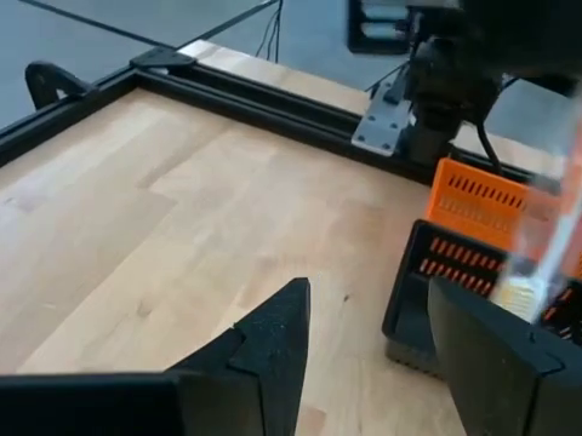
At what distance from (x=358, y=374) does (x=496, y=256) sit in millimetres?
140

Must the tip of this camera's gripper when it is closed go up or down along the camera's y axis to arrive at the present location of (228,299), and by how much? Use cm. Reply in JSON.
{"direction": "down", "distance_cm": 4.2}

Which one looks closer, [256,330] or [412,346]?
[256,330]

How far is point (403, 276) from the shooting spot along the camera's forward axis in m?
0.268

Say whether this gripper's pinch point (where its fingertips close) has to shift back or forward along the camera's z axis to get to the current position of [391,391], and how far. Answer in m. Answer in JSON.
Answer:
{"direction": "forward", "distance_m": 0.156}

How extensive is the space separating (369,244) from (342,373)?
130mm

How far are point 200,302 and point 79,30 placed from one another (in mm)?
2840

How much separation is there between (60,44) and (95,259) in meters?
2.590

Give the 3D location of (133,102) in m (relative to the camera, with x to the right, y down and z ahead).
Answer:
(-0.182, -0.135, 0.479)

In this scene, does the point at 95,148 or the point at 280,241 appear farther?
the point at 95,148

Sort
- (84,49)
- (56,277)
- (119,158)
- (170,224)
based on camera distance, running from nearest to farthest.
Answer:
(56,277) < (170,224) < (119,158) < (84,49)

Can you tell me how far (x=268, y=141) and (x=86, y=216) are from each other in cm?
20.4

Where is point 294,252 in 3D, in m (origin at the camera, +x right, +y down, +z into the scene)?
(0.003, 0.030, 0.344)

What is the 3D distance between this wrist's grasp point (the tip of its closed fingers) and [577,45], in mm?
116

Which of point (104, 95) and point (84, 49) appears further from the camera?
point (84, 49)

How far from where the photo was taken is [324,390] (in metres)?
0.261

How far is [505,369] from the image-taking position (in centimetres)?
6.4

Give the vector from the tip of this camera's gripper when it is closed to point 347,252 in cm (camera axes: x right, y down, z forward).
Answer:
(3.0, 1.1, 24.3)

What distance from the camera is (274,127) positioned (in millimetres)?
468

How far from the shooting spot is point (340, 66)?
2671 mm

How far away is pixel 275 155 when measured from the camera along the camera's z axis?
0.441 meters

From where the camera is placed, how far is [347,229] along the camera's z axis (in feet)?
1.218

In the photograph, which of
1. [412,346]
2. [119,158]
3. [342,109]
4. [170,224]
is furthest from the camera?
[342,109]

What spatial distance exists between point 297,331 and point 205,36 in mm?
3009

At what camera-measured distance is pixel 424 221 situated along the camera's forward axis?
303 mm

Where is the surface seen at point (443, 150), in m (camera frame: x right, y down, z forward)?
(0.168, -0.074, 0.420)

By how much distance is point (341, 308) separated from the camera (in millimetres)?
308
